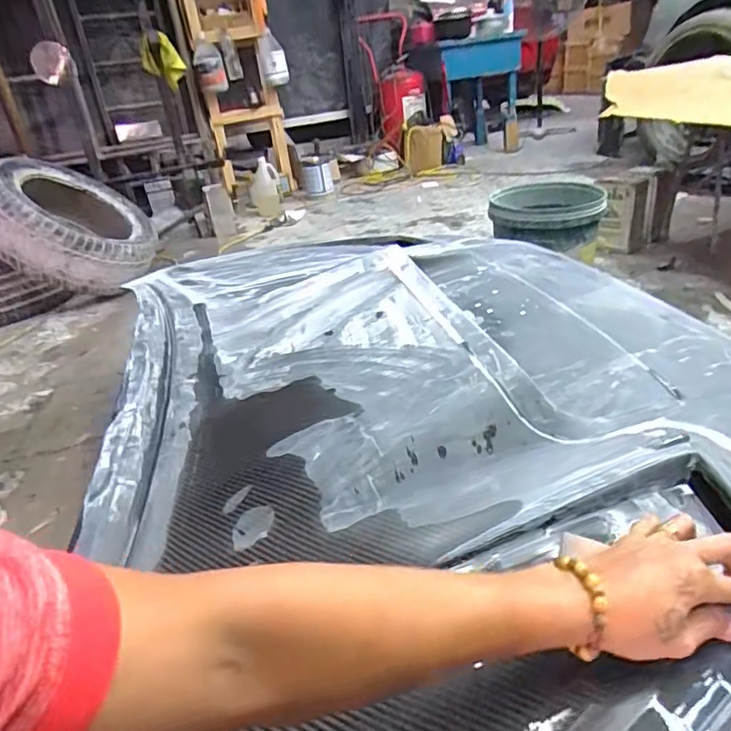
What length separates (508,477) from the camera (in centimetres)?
54.9

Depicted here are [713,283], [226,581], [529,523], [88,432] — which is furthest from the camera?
[713,283]

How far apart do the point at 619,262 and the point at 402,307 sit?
135.6 cm

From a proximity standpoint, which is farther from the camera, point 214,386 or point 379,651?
point 214,386

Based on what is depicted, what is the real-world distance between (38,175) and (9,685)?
7.405 feet

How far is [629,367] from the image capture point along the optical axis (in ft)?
2.349

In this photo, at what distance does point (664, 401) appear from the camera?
25.03 inches

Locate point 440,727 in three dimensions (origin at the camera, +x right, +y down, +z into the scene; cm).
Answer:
(5.2, 25.0, 38.3)

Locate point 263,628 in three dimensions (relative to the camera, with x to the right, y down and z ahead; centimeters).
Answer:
(-5.0, 12.9, 27.2)

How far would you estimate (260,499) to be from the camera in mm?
580

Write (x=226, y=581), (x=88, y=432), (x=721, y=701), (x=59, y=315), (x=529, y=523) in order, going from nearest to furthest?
(x=226, y=581)
(x=721, y=701)
(x=529, y=523)
(x=88, y=432)
(x=59, y=315)

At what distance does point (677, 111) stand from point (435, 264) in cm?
96.6

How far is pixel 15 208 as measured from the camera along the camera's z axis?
1.798m

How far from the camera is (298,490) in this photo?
572mm

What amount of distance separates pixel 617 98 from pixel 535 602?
1841 mm

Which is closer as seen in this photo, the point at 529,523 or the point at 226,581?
the point at 226,581

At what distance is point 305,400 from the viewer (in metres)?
0.690

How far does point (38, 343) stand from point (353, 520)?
1.642 metres

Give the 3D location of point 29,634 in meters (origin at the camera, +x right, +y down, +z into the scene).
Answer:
(-0.116, 0.093, 0.191)

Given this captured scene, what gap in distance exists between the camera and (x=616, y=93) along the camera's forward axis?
1.777 m

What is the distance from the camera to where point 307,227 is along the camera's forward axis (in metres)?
2.724

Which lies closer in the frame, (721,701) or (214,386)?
(721,701)

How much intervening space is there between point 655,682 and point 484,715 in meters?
0.122
